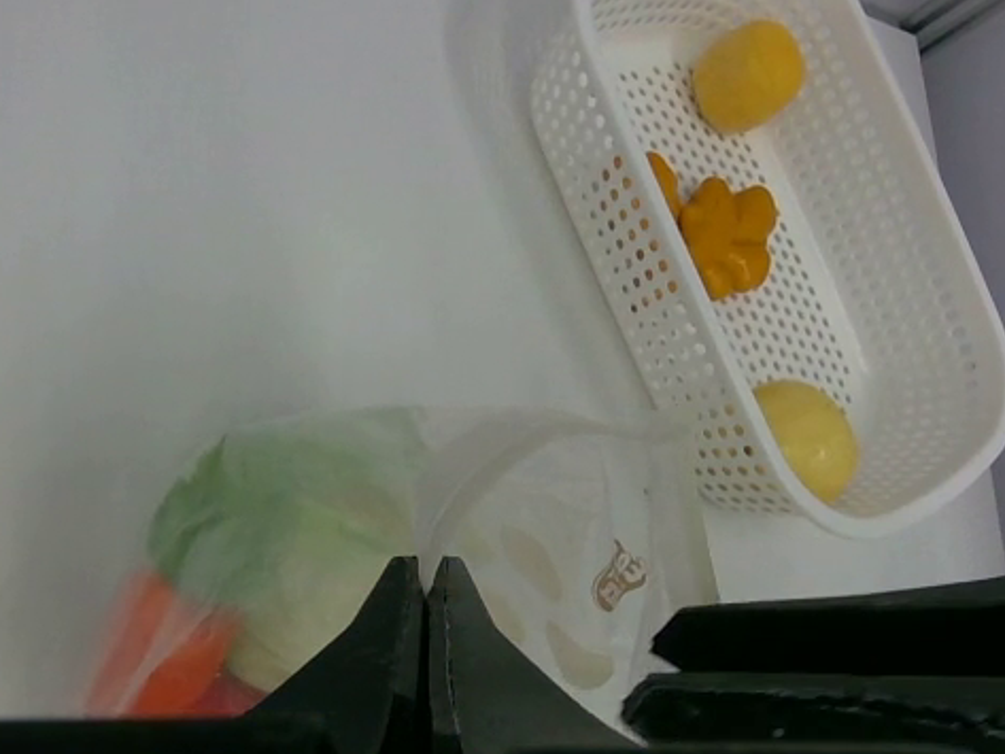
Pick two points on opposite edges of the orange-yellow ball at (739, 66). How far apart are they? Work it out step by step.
Real size ≈ 5.9 cm
Edge pixels: (717, 41), (778, 111)
Apparent size = √((778 - 717)² + (111 - 41)²) = 93 px
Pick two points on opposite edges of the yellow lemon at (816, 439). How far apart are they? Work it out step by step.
Real size ≈ 7.0 cm
Edge pixels: (785, 381), (845, 493)
Apparent size = √((845 - 785)² + (493 - 381)²) = 127 px
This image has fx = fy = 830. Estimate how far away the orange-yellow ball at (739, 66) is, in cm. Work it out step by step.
Depth = focal length · real size / apparent size = 830 · 5.9 / 93 = 52.7 cm
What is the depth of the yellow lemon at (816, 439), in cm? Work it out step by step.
Depth = focal length · real size / apparent size = 830 · 7.0 / 127 = 45.7 cm
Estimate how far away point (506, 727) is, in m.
0.078
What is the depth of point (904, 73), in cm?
68.1
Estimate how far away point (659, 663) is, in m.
0.196
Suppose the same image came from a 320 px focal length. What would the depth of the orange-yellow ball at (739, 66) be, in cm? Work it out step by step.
Depth = focal length · real size / apparent size = 320 · 5.9 / 93 = 20.3 cm
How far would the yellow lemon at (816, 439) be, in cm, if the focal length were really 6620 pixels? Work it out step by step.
Depth = focal length · real size / apparent size = 6620 · 7.0 / 127 = 364.9 cm
